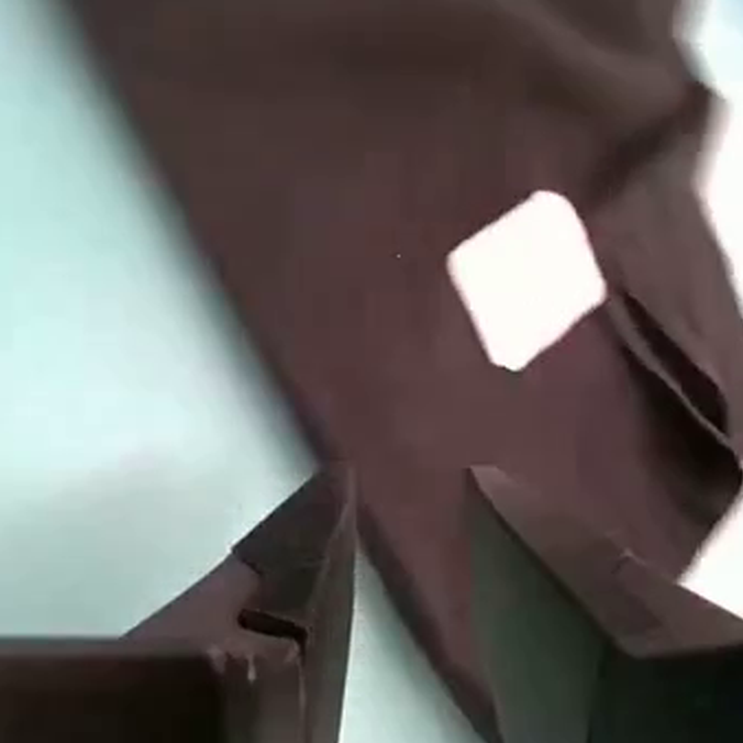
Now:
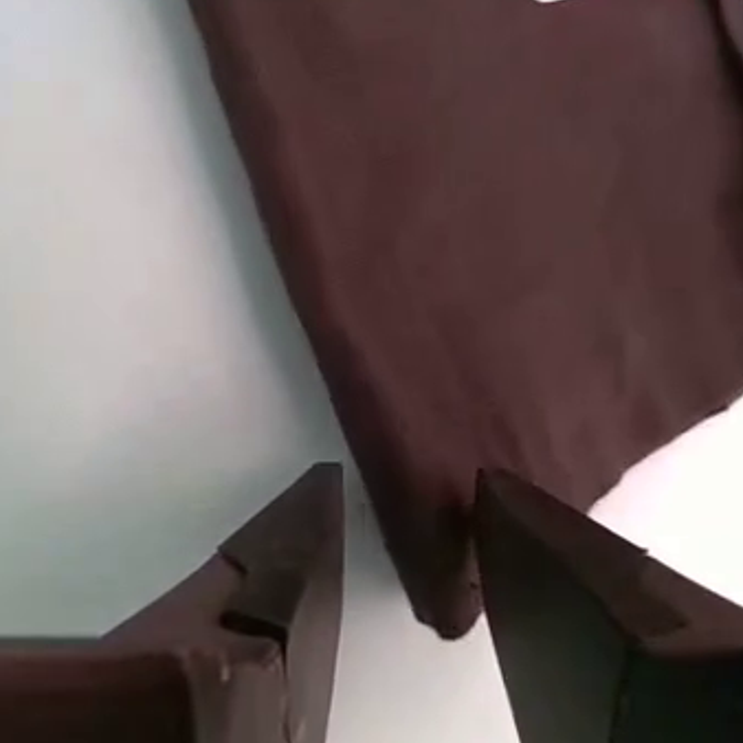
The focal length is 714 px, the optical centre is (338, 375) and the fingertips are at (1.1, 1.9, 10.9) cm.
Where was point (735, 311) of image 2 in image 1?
[660, 516]
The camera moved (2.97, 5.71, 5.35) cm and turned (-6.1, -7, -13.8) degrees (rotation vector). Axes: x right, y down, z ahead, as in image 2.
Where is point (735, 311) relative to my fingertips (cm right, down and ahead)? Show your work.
In image 1: (660, 516)
Lens distortion: small
With the camera's turn undone = (660, 516) rotated by (6.1, 7, 13.8) degrees = (726, 531)
Shift in y = 531 - 311 = 220 px
Pixels from centre = 531 - 375 = 156 px
Depth = (focal length × move down - pixels from centre × move ahead) / shift = (714 × 5.71 - 156 × 5.35) / 220 = (4076.94 - 834.6) / 220 = 3242.34 / 220 = 14.7 cm
Right of the camera = (x - centre x) × depth / focal length = (735 - 338) × 14.7 / 714 = 8.2 cm
Down from the camera = (y - centre y) × depth / focal length = (311 - 375) × 14.7 / 714 = -1.3 cm
Offset = (right, down, depth) - fingertips = (8.2, -1.3, 14.7) - (1.1, 1.9, 10.9) = (7.1, -3.2, 3.8) cm
Between the fingers? no
